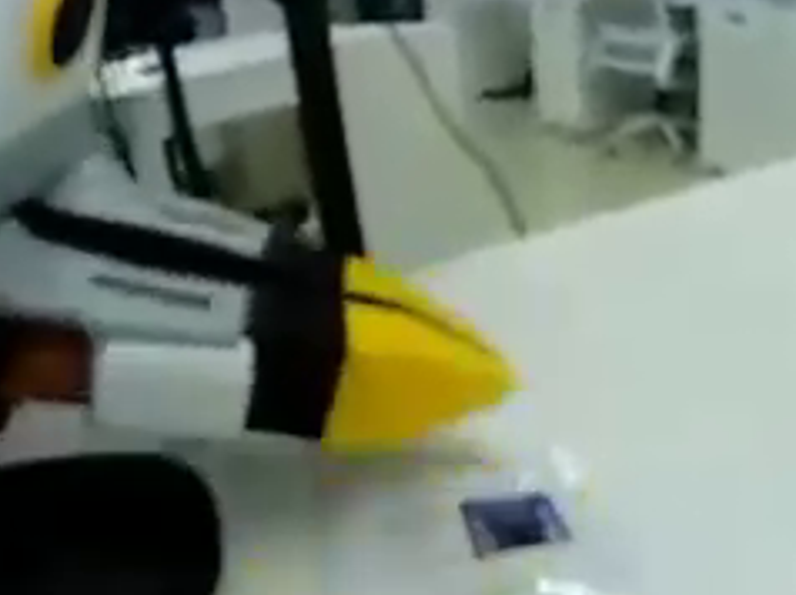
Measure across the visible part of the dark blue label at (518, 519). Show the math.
Physical size ≈ 2.3 cm
Opposite edges: (466, 529), (558, 513)
Apparent size = √((558 − 466)² + (529 − 513)²) = 93 px
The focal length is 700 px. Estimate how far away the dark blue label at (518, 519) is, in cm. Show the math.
Distance = focal length × physical size / apparent size = 700 × 2.3 / 93 = 17.3 cm
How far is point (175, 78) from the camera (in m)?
1.165
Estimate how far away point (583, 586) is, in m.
0.147
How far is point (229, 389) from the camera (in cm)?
13.6
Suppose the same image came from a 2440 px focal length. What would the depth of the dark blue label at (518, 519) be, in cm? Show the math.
Distance = focal length × physical size / apparent size = 2440 × 2.3 / 93 = 60.3 cm
